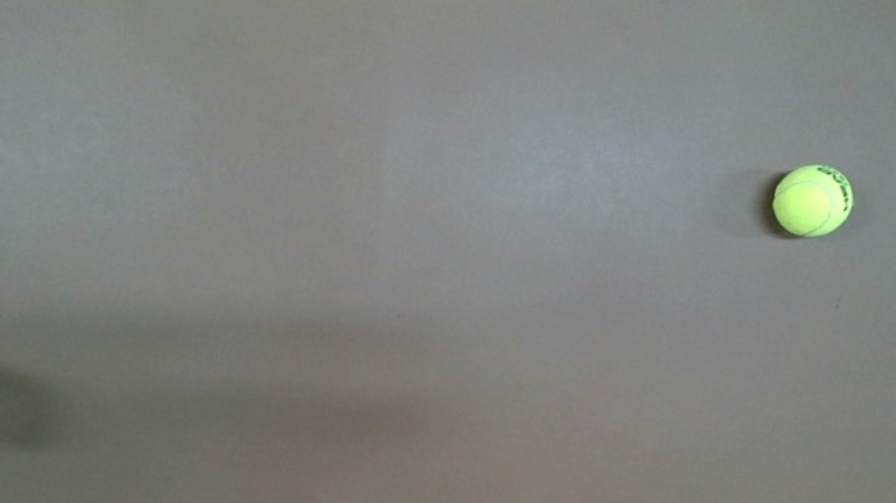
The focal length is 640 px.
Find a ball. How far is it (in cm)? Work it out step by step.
Position in the image: (812, 196)
Opposite edges: (812, 165), (812, 235)
Size in the image = 235 - 165 = 70 px
Physical size ≈ 6.5 cm
Distance from the camera = focal length × physical size / size in the image = 640 × 6.5 / 70 = 59.4 cm
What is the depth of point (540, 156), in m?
0.621
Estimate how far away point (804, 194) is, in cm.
57.7
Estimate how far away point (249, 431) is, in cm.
66.6
